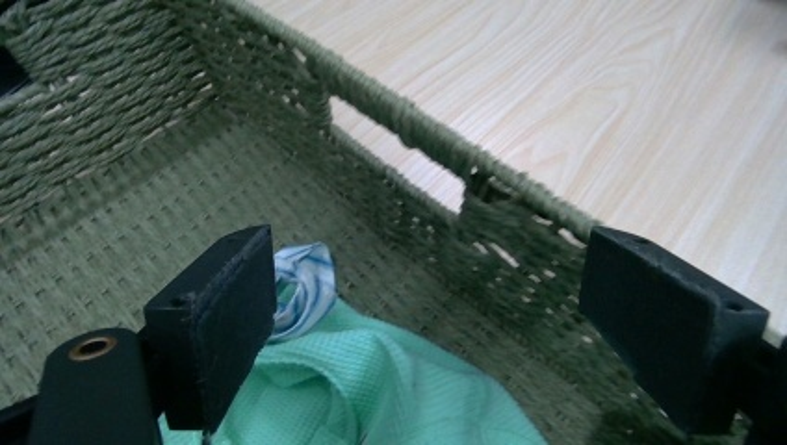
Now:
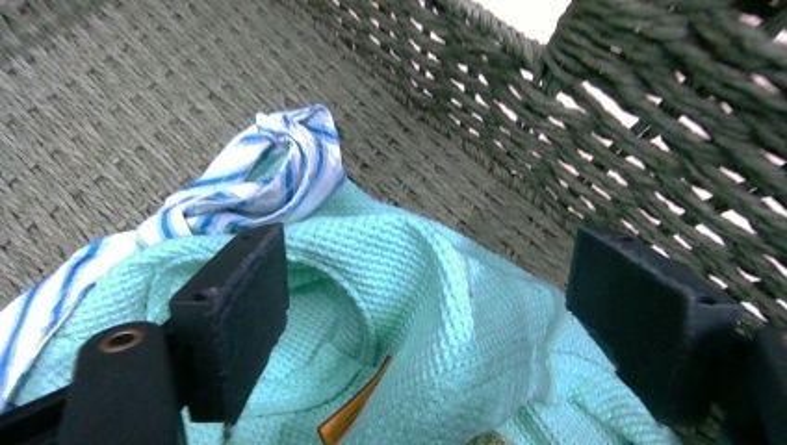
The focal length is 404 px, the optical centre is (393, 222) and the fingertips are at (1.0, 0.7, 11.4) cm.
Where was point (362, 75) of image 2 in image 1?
[351, 215]
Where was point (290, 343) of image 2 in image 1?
[294, 427]
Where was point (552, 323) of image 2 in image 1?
[484, 406]
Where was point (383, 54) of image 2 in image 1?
[364, 201]
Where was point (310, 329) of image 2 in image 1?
[309, 415]
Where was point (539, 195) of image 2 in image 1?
[483, 304]
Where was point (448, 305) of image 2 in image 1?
[398, 392]
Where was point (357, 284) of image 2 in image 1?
[341, 379]
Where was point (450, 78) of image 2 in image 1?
[409, 221]
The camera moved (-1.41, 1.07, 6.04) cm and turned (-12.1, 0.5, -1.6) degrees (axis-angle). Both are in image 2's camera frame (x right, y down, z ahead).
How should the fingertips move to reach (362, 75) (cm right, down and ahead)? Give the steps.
Same point in image 1: (351, 215)
Lens distortion: small
Corrected for the turn = (351, 215) rotated by (12.1, -0.5, 1.6) degrees = (348, 127)
Shift in y = 127 - 75 = 52 px
Pixels from centre = 127 - 222 = -95 px
Depth = (focal length × move down - pixels from centre × move ahead) / shift = (404 × 1.07 - (-95) × 6.04) / 52 = (432.28 - (-573.8)) / 52 = 1006.08 / 52 = 19.3 cm
Right of the camera = (x - centre x) × depth / focal length = (362 - 393) × 19.3 / 404 = -1.5 cm
Down from the camera = (y - centre y) × depth / focal length = (75 - 222) × 19.3 / 404 = -7.0 cm
From the fingertips = (right, down, depth) - fingertips = (-1.5, -7.0, 19.3) - (1.0, 0.7, 11.4) = (-2.5, -7.7, 7.9) cm
Is that point where the fingertips would close? no
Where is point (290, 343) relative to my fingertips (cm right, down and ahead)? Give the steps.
Same point in image 1: (294, 427)
Lens distortion: small
Corrected for the turn = (294, 427) rotated by (12.1, -0.5, 1.6) degrees = (294, 327)
Shift in y = 327 - 343 = -16 px
Pixels from centre = 327 - 222 = 105 px
Depth = (focal length × move down - pixels from centre × move ahead) / shift = (404 × 1.07 - 105 × 6.04) / (-16) = (432.28 - 634.2) / (-16) = -201.92 / (-16) = 12.6 cm
Right of the camera = (x - centre x) × depth / focal length = (290 - 393) × 12.6 / 404 = -3.2 cm
Down from the camera = (y - centre y) × depth / focal length = (343 - 222) × 12.6 / 404 = 3.8 cm
From the fingertips = (right, down, depth) - fingertips = (-3.2, 3.8, 12.6) - (1.0, 0.7, 11.4) = (-4.2, 3.1, 1.2) cm
Is that point where the fingertips would close? no
